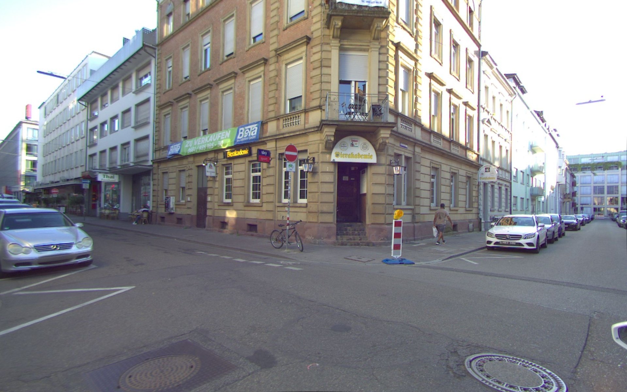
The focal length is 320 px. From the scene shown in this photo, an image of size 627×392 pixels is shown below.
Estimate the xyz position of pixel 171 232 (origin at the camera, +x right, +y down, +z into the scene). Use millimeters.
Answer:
(-7370, 1683, 16456)

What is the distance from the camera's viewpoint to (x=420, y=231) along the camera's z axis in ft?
51.1

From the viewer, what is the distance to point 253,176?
54.0 ft

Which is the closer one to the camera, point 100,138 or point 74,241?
point 74,241

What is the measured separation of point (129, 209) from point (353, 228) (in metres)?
23.5

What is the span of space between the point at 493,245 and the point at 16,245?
16.0m

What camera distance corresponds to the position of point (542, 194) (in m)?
48.0

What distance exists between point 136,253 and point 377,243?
8348 millimetres

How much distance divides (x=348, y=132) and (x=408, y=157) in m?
3.72

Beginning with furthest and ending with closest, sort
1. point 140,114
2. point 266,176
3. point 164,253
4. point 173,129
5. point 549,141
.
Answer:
point 549,141
point 140,114
point 173,129
point 266,176
point 164,253

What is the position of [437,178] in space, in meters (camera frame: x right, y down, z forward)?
(6.60, -1.01, 17.44)

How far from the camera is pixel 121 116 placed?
93.8ft

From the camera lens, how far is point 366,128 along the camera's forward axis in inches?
492

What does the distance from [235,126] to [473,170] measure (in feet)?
53.4

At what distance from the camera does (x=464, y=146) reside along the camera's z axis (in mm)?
20679

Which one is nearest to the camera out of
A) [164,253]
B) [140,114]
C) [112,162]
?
[164,253]

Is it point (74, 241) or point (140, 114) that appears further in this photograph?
point (140, 114)

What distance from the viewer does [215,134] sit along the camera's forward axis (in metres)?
17.6

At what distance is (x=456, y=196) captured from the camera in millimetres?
19692

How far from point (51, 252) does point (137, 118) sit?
873 inches

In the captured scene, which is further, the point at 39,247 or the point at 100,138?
the point at 100,138

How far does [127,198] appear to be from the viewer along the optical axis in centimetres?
2827

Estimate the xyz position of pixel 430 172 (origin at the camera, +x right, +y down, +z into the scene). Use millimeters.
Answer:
(6100, -1332, 17066)
